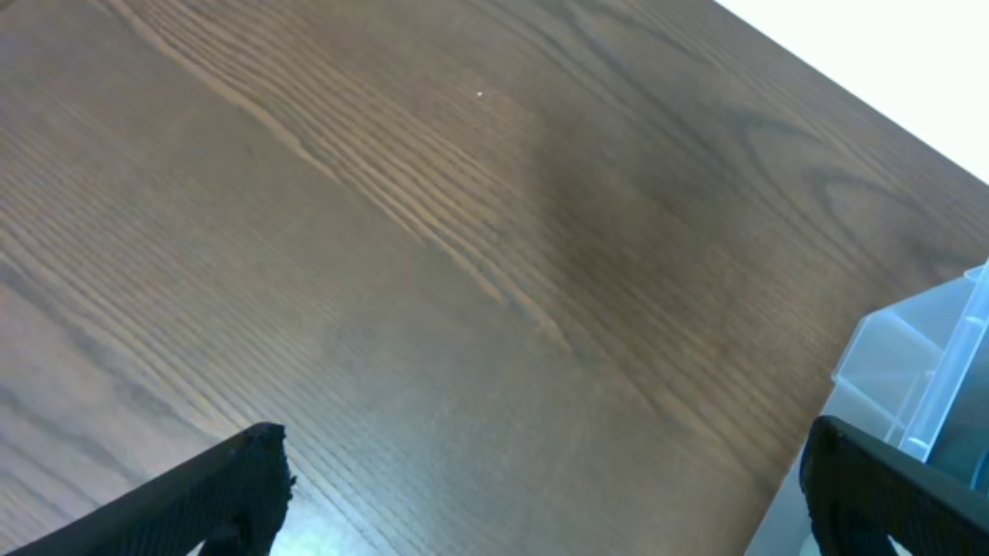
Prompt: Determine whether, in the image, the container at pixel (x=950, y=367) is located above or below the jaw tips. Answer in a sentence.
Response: The container at pixel (x=950, y=367) appears above the jaw tips in the image.

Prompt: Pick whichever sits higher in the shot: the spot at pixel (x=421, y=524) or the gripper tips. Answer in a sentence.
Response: In the shot, the gripper tips appear higher than the spot at pixel (x=421, y=524).

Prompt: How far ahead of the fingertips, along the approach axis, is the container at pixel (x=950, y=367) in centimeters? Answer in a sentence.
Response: To be level with the container at pixel (x=950, y=367), the gripper must still advance 16.5 cm.

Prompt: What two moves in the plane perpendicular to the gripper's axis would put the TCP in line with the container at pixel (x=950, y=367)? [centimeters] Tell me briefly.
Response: You'd move 22.7 cm to the right and 10.9 cm down.

